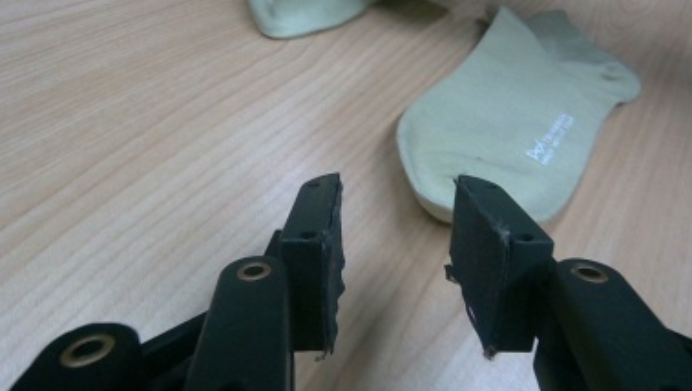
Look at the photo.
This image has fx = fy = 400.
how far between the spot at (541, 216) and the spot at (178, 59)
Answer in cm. Close to 17.1 centimetres.
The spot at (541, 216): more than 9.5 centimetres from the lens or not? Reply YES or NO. YES.
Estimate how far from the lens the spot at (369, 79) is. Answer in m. 0.192 metres from the camera.
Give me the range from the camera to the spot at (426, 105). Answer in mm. I'd say 181 millimetres.
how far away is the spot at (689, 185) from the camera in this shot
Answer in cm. Roughly 18.1 centimetres from the viewpoint.
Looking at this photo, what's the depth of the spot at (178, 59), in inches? Roughly 7.2 inches from the viewpoint.
